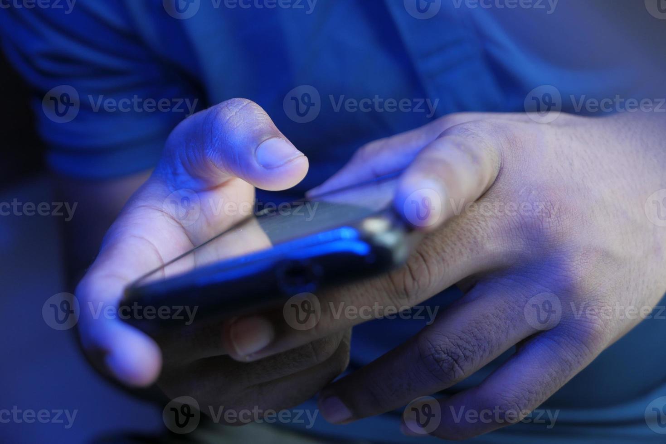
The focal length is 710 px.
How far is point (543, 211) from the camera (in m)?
0.24
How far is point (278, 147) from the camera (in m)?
0.23
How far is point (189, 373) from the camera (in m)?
0.26
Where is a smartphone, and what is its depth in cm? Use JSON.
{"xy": [279, 255], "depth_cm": 17.4}
